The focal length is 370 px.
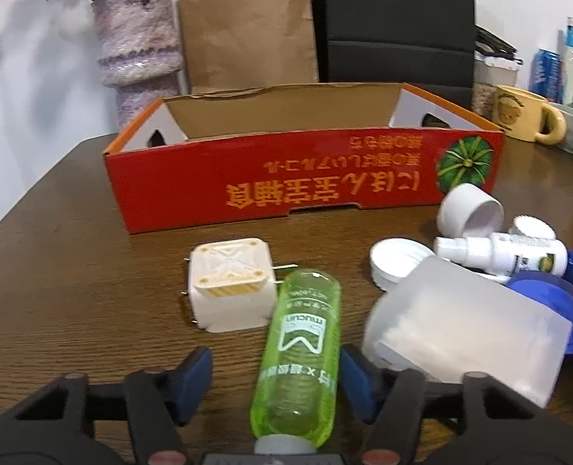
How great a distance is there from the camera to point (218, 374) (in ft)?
0.539

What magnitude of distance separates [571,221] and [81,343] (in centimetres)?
42.1

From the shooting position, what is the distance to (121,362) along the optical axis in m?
0.171

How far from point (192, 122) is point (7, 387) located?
383mm

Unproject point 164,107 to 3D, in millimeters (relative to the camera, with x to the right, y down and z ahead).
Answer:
(-151, -160, 422)

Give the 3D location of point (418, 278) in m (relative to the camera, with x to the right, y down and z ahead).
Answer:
(0.060, 0.020, 0.158)

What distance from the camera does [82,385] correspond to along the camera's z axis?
3.13 inches

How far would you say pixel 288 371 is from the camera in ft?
0.408

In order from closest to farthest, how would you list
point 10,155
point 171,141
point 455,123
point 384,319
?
point 384,319 < point 455,123 < point 171,141 < point 10,155

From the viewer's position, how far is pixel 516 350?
0.117m

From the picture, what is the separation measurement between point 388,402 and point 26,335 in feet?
0.729

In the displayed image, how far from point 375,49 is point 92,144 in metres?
0.480

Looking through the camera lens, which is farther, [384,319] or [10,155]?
[10,155]

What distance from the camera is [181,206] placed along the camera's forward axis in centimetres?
27.1

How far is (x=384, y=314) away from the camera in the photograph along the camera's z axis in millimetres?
145

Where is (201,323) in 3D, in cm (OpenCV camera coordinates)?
(-4.4, 4.7, 18.2)

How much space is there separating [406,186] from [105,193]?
0.990 ft

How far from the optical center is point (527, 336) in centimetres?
12.0

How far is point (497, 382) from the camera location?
8.4 centimetres

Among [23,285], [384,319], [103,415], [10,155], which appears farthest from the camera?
[10,155]

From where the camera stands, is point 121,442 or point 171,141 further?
point 171,141

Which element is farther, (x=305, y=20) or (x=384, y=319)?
(x=305, y=20)
